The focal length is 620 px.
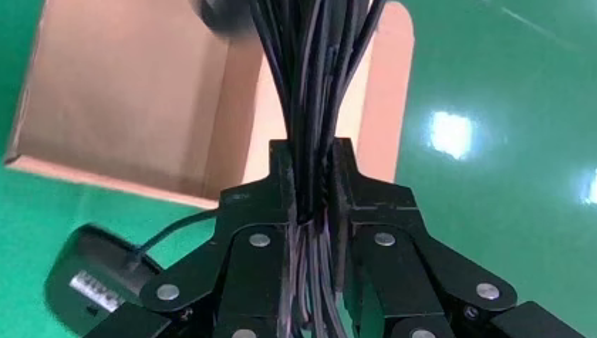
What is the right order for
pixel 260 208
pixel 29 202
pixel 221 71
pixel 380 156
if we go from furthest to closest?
pixel 380 156
pixel 221 71
pixel 29 202
pixel 260 208

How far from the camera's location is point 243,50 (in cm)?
56.1

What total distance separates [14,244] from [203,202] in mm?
155

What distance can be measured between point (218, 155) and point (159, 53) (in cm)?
10.3

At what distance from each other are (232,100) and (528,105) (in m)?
0.440

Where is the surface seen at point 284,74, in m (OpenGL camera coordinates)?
(-0.003, 0.022, -0.144)

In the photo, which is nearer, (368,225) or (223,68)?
(368,225)

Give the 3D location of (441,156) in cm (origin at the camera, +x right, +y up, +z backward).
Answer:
(16.4, 1.4, -72.4)

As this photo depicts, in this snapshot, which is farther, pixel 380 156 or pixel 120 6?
pixel 380 156

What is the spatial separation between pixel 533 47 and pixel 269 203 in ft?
2.562

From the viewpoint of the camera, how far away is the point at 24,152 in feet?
1.551

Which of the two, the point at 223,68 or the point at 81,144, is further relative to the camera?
the point at 223,68

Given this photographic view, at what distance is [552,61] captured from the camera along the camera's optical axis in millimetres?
846

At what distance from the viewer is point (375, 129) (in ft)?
2.149

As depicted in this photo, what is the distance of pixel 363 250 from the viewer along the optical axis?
113 millimetres

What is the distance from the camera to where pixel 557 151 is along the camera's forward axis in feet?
2.770

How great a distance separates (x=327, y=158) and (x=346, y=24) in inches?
1.24

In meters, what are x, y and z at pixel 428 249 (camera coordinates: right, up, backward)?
(0.024, -0.015, -0.114)

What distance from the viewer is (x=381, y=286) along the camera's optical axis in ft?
0.336

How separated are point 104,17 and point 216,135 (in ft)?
0.457

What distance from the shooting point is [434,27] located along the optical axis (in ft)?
2.376

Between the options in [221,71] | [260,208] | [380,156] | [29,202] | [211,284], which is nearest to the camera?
[211,284]

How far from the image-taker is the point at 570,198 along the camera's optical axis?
33.73 inches
